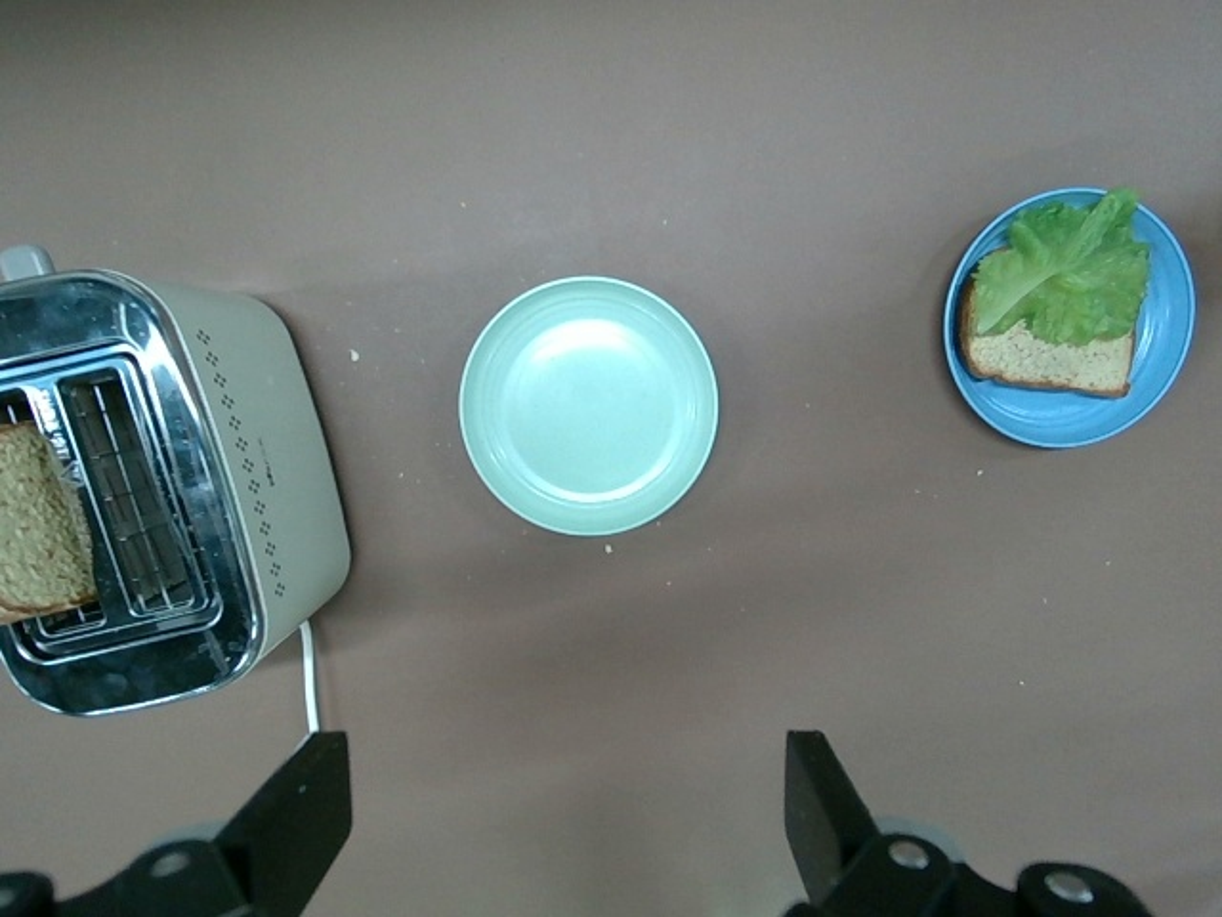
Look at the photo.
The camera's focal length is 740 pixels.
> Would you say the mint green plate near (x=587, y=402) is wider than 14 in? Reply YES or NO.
NO
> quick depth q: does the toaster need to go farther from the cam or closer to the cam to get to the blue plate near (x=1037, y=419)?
farther
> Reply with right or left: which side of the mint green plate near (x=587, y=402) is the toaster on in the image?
left
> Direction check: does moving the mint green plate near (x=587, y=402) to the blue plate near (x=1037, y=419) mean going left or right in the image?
right
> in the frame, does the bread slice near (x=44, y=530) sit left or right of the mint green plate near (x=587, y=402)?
left
